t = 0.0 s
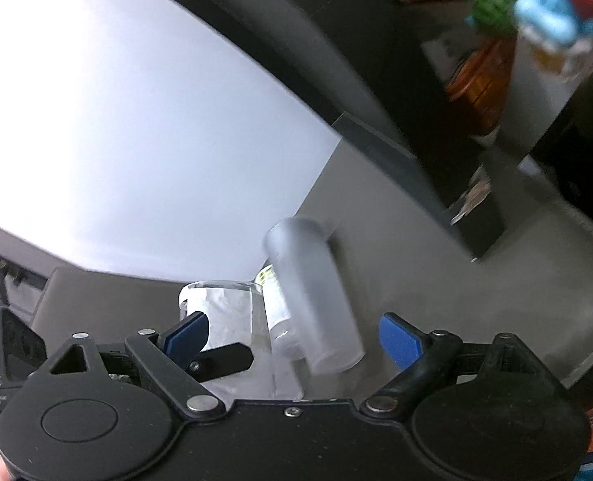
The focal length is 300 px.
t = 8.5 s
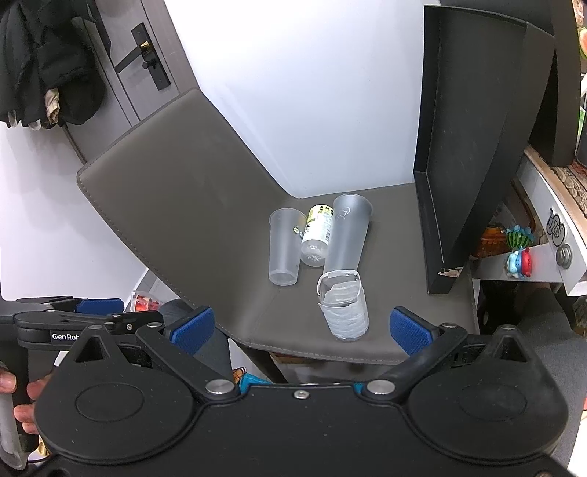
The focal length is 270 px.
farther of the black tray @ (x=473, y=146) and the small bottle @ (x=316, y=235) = The small bottle.
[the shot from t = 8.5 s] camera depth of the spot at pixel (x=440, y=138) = 47 cm.
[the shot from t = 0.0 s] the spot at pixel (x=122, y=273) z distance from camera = 50 cm.
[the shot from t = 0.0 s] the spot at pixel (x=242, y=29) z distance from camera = 34 cm.
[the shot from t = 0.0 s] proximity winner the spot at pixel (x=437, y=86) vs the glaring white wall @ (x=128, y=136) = The spot at pixel (x=437, y=86).
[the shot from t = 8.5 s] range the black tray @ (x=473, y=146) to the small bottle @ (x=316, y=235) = 33 cm.
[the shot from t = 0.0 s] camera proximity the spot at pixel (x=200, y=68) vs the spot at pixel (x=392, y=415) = The spot at pixel (x=392, y=415).
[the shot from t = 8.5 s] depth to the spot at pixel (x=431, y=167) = 56 cm.
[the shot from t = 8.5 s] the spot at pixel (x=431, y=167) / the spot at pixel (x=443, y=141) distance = 11 cm.
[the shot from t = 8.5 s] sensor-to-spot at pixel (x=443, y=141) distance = 45 cm.
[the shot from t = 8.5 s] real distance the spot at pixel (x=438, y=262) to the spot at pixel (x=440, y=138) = 25 cm.
